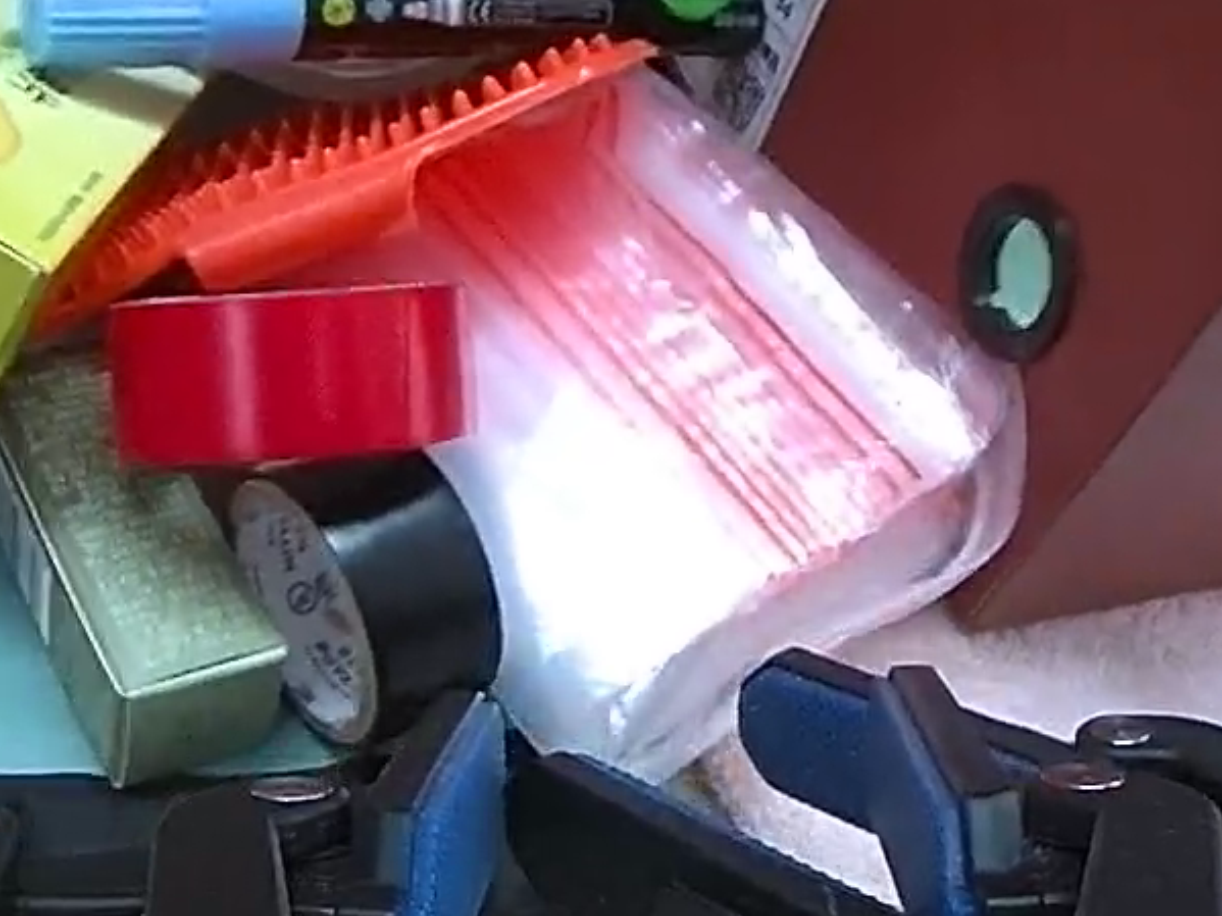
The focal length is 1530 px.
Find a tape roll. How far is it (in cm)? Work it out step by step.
Pixel: (360, 560)
Endpoints: (275, 623), (483, 548)
Size in pixels = √((483 - 275)² + (623 - 548)²) = 221 px
Real size ≈ 2.8 cm
Depth = focal length · real size / size in pixels = 1530 · 2.8 / 221 = 19.4 cm
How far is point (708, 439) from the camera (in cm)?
21.1
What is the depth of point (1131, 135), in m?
0.201
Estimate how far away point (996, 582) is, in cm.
23.2
